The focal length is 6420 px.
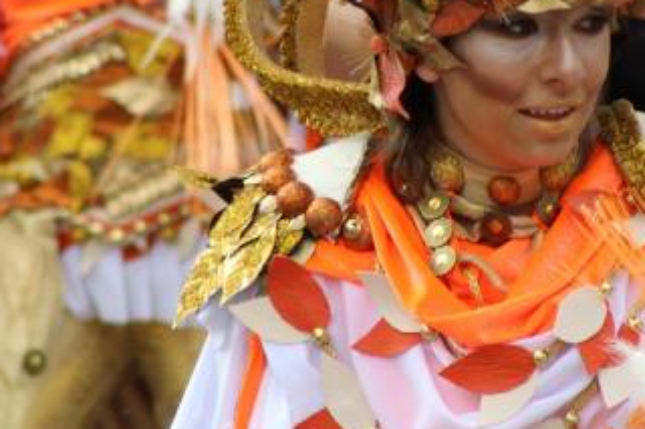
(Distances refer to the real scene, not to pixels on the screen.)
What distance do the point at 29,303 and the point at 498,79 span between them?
295 cm

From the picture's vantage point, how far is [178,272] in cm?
1073

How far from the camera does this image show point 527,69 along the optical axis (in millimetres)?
7735

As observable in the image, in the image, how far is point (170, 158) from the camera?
35.4 feet

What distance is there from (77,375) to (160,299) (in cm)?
19

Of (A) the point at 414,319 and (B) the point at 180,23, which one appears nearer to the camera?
(A) the point at 414,319

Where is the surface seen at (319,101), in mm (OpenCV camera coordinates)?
(-4, -142, 8077)

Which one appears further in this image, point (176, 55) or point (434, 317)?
point (176, 55)

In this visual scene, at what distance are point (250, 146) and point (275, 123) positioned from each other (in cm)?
5

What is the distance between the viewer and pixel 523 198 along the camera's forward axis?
7.99m

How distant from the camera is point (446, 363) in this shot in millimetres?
7760

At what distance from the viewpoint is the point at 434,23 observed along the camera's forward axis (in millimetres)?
7797

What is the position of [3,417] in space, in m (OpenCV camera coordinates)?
(-0.52, 0.33, 10.40)

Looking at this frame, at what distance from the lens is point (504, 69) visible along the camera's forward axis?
305 inches

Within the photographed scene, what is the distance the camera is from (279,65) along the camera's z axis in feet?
27.2

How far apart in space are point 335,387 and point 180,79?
3.07m

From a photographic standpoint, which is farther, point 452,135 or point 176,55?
point 176,55

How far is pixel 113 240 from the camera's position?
10.7m

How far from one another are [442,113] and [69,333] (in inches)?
106

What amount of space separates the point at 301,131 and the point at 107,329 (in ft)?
1.53

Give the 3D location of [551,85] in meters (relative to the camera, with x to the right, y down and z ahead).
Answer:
(0.28, -0.16, 7.75)
